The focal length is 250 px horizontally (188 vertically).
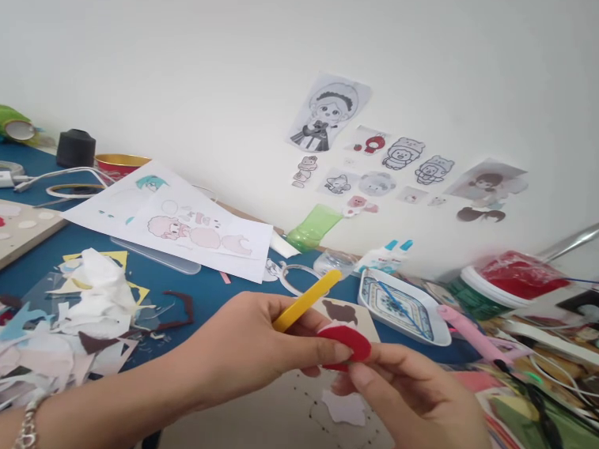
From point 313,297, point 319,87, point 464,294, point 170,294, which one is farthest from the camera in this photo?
point 464,294

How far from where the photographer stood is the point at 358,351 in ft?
0.602

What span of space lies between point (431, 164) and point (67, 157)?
0.731 metres

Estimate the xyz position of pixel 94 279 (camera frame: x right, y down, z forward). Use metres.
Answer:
(-0.214, 0.077, 0.229)

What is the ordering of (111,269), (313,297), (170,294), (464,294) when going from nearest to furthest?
(313,297), (111,269), (170,294), (464,294)

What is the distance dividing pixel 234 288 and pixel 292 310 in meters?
0.177

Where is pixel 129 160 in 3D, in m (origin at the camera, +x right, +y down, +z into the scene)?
(-0.342, -0.171, 0.451)

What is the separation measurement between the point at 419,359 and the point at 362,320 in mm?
191

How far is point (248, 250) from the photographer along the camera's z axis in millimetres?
418

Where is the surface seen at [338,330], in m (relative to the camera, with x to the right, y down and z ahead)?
(0.025, 0.097, 0.183)

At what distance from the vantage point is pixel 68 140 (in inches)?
16.61

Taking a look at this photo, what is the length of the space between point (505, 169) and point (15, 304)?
30.19 inches

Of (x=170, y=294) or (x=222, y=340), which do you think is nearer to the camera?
(x=222, y=340)

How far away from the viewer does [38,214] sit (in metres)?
0.266

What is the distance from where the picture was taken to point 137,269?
0.935 feet

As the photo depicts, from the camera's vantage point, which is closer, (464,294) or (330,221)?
(330,221)

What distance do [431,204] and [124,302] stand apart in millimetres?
617

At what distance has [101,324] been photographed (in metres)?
0.196

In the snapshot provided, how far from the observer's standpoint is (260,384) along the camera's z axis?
0.141m

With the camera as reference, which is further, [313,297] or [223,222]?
[223,222]

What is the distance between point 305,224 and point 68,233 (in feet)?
1.267

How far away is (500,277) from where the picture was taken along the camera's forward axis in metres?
0.599

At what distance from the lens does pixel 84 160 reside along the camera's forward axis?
0.450 metres
